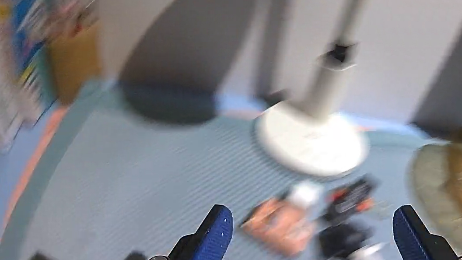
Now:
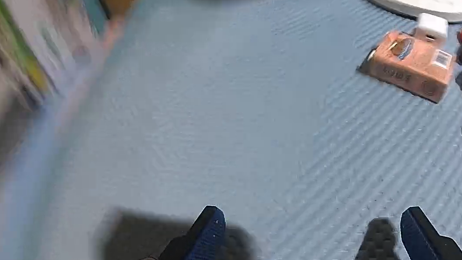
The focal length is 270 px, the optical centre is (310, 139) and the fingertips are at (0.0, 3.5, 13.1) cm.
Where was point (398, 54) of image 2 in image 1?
[267, 223]
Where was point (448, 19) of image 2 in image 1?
[326, 179]
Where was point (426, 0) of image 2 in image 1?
[314, 155]
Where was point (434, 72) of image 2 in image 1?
[290, 243]
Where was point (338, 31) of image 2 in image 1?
[232, 182]
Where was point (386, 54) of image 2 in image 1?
[259, 223]
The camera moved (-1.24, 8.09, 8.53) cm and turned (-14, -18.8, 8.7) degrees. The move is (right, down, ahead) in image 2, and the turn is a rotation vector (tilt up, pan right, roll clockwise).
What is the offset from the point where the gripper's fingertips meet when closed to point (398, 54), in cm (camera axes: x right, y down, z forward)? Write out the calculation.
Match in image 1: (267, 223)
Lens distortion: too large to triangulate
Depth ≈ 17.9 cm
Right of the camera ≈ 6.3 cm
Down from the camera ≈ -6.0 cm
Offset = (right, down, depth) − fingertips = (6.3, -6.0, 17.9) − (0.0, 3.5, 13.1) = (6.3, -9.5, 4.8) cm
Between the fingers? no
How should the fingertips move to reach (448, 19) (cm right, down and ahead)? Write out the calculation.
Match in image 1: (326, 179)
Lens distortion: too large to triangulate
Depth ≈ 23.3 cm
Right of the camera ≈ 14.4 cm
Down from the camera ≈ -12.5 cm
Offset = (right, down, depth) − fingertips = (14.4, -12.5, 23.3) − (0.0, 3.5, 13.1) = (14.4, -16.0, 10.2) cm
Between the fingers? no
